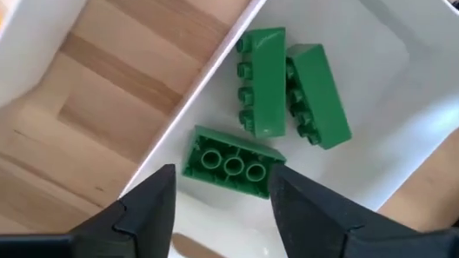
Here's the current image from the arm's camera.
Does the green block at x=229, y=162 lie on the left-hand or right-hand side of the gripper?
right

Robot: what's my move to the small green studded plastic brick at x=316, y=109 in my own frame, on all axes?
6.2 centimetres to the right, then 0.4 centimetres up, then 7.2 centimetres forward

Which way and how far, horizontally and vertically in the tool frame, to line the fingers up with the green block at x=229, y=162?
1.1 centimetres to the right, then 3.8 centimetres down

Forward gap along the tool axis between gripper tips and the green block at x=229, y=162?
8.3 centimetres

